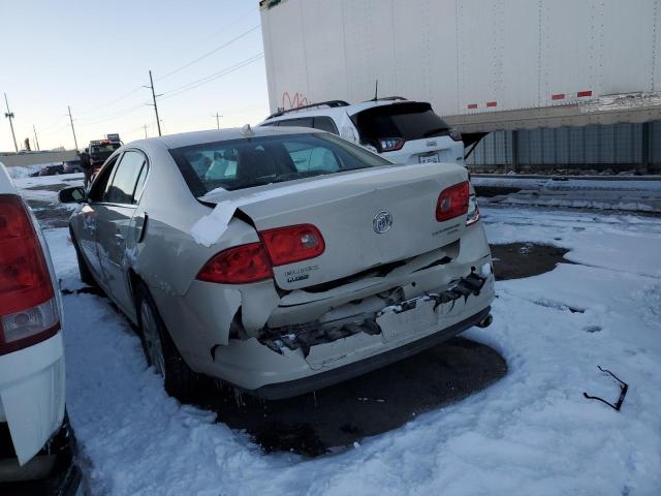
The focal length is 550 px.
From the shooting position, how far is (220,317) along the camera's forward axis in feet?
8.40

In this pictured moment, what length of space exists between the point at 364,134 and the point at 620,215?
3.65 meters

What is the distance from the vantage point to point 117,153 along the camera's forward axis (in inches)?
179

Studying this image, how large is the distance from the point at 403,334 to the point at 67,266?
591 cm

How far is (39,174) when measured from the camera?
5119 centimetres

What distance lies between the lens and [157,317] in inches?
126

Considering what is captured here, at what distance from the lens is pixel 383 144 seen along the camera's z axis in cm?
728

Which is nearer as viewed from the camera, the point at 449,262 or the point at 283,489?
the point at 283,489

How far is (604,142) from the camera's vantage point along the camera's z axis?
12.3 metres

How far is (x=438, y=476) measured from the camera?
237 centimetres

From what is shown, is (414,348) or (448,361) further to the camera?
(448,361)

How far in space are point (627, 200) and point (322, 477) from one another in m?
7.74

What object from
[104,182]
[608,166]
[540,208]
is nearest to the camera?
[104,182]

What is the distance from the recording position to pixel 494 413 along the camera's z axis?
282 centimetres

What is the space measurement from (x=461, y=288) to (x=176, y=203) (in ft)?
5.40

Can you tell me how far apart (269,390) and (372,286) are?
0.71m

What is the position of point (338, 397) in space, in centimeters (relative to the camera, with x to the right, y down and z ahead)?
(5, 88, 326)

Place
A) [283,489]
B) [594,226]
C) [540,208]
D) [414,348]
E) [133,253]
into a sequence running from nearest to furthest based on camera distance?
[283,489] < [414,348] < [133,253] < [594,226] < [540,208]

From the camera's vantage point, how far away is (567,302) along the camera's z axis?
4355 mm

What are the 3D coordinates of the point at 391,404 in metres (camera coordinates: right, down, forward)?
(0.34, 0.88, 3.11)

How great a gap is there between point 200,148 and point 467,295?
191cm

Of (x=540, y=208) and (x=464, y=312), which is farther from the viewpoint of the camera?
(x=540, y=208)

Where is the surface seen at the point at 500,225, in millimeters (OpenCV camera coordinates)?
(2347, -307, 7664)
